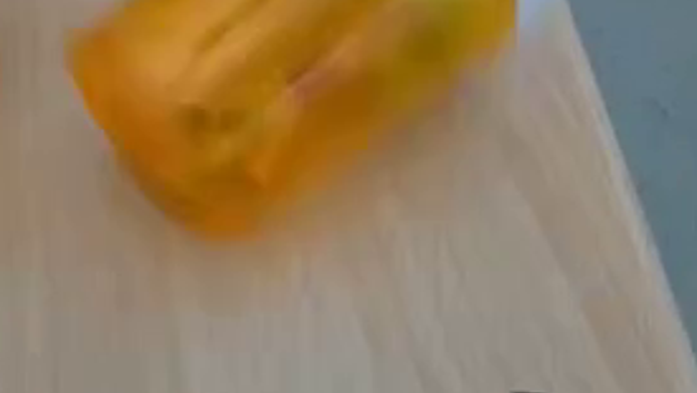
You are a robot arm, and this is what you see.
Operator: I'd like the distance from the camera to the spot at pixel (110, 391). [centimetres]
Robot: 12.7 centimetres
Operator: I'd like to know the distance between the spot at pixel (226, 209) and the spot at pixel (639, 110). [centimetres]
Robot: 136.6 centimetres
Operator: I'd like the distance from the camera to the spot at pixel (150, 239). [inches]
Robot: 5.5 inches
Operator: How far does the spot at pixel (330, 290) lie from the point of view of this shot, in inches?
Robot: 5.6 inches
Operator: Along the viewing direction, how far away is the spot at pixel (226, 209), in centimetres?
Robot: 14.1 centimetres
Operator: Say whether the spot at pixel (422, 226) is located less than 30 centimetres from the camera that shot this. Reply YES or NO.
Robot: YES
